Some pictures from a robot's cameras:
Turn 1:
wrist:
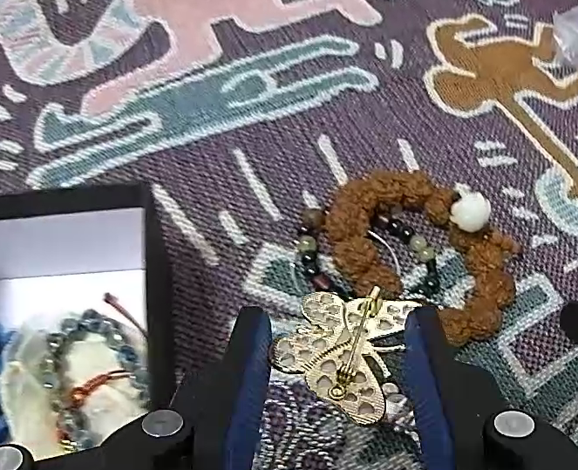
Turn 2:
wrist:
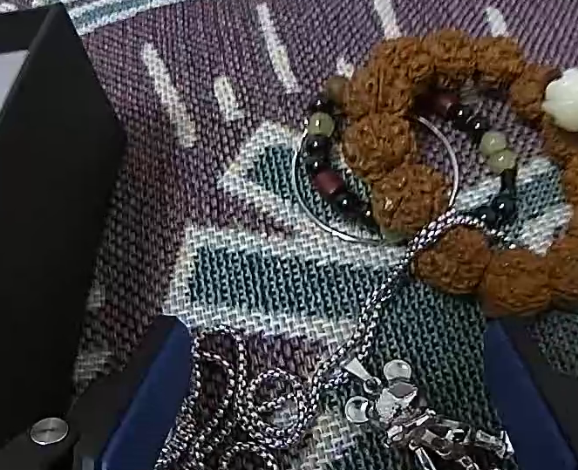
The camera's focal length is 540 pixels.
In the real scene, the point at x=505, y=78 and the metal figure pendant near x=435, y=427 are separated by 10.8 centimetres, point to point.
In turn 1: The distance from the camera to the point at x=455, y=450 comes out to 7.7 centimetres.
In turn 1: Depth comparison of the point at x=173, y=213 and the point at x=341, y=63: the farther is the point at x=341, y=63.
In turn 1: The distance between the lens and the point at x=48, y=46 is 35.1 centimetres.
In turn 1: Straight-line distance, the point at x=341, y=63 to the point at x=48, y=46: 21.6 centimetres.
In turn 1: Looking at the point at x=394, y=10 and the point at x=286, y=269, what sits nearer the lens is the point at x=286, y=269.
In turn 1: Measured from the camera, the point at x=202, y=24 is 36.9 centimetres away.
